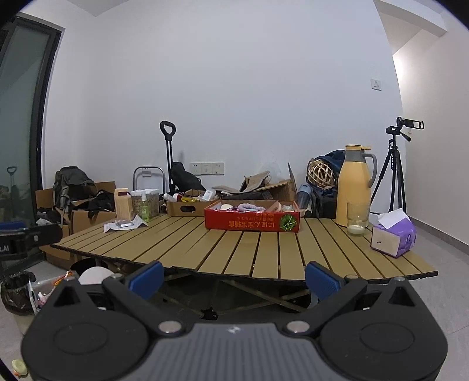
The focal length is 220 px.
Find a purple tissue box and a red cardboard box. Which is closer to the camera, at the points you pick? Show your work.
Purple tissue box: at (394, 241), depth ≈ 45.1 cm
Red cardboard box: at (223, 220), depth ≈ 74.8 cm
Comparison: 45.1 < 74.8
Closer to the camera: purple tissue box
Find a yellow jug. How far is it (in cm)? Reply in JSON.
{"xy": [354, 184], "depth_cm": 70.2}
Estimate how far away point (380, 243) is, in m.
0.494
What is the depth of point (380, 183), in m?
1.318
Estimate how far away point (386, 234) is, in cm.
47.5
